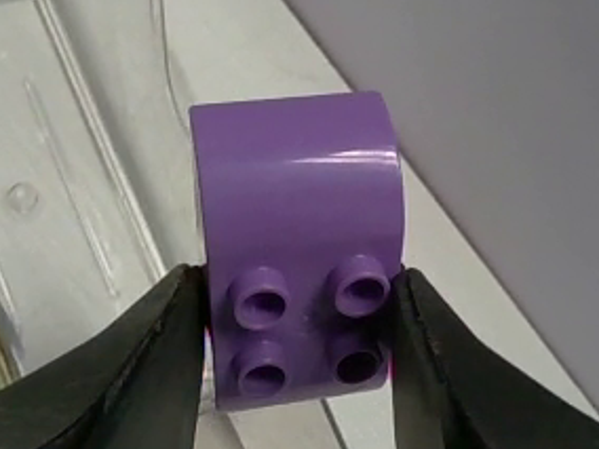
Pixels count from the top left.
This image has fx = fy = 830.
the spot at <161, 420> z distance from camera: 0.111 metres
more distant of the spot at <15, 243> / the spot at <460, 220>: the spot at <460, 220>
the spot at <486, 146> z-depth: 0.307 metres
